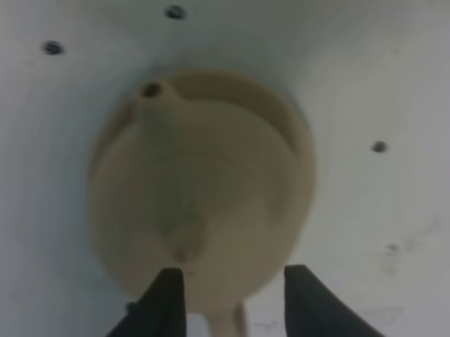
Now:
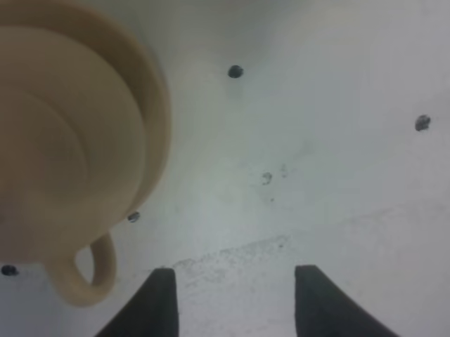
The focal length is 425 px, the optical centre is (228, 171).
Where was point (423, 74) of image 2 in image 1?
out of view
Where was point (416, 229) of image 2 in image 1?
out of view
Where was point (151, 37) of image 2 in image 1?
[294, 109]
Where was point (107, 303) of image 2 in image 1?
out of view
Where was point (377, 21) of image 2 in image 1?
out of view
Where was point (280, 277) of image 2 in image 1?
out of view
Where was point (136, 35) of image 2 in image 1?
[281, 107]
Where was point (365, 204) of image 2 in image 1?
out of view
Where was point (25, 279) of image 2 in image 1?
hidden
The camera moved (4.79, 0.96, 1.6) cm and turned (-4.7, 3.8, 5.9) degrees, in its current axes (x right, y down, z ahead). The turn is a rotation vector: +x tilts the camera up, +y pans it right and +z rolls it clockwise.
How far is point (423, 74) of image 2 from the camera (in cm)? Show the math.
Match in image 1: out of view, so can't triangulate
Estimated depth ≈ 20.8 cm
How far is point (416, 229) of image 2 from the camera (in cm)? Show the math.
Match in image 1: out of view, so can't triangulate
Estimated depth ≈ 24.2 cm
